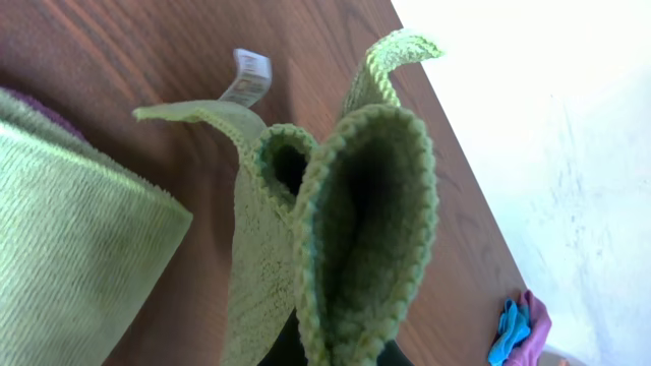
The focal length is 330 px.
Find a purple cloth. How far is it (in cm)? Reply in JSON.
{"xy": [530, 349], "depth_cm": 70.6}
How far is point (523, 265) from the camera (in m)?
0.836
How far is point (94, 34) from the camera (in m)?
0.207
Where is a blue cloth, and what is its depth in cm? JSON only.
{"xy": [514, 330], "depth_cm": 69.4}
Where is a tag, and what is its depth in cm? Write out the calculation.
Location: (247, 89)
Endpoints: (236, 76), (269, 86)
Size in pixels = sqrt((269 - 236)^2 + (86 - 76)^2) = 34 px
Actual size: about 3.0 cm
Distance from the camera = focal length * actual size / size in pixels = 330 * 3.0 / 34 = 29.1 cm
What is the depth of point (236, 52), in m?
0.273
